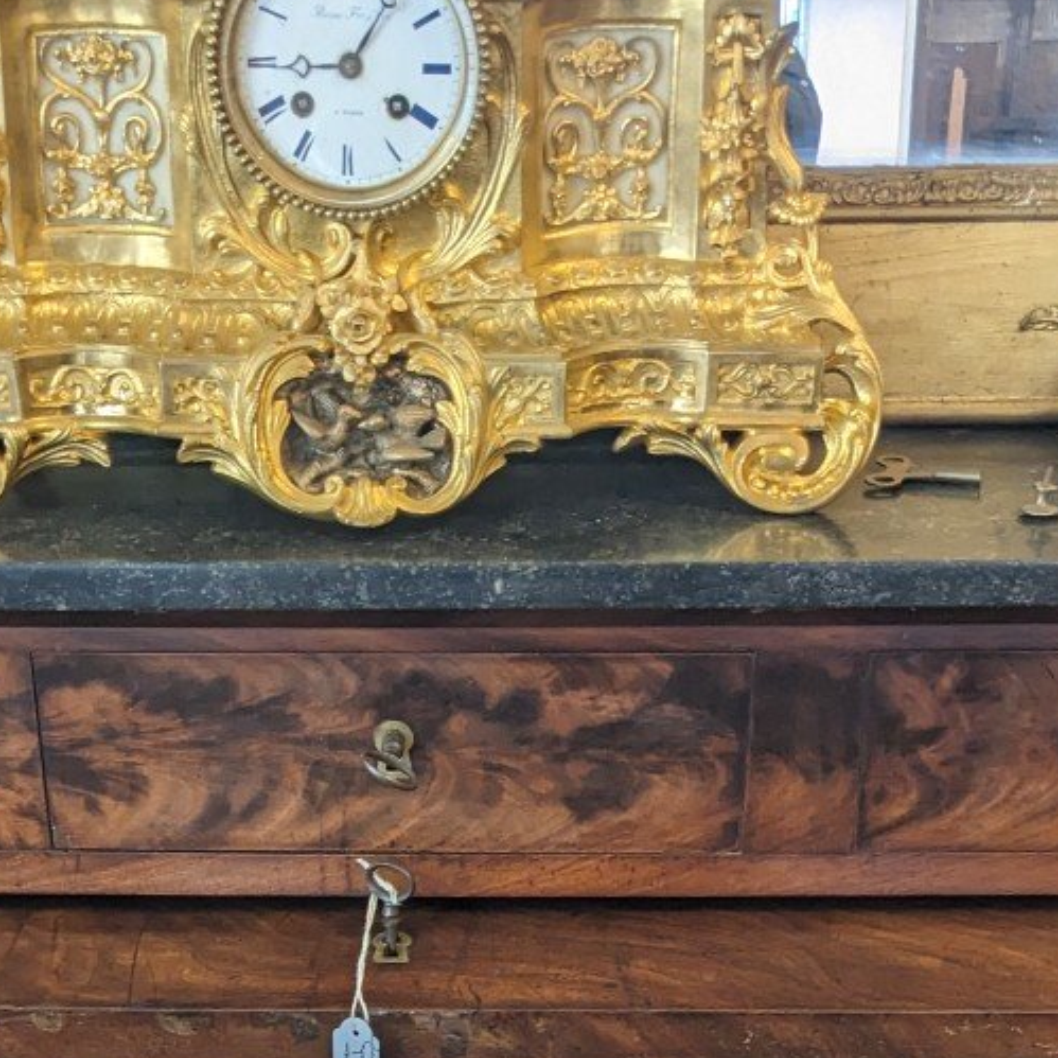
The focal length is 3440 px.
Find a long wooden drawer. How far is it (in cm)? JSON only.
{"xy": [395, 751], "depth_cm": 138.4}
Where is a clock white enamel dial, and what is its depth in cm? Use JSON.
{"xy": [348, 64], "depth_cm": 138.4}
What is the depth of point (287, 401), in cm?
139.6
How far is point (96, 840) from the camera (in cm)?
141.7
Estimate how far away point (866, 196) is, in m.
1.509
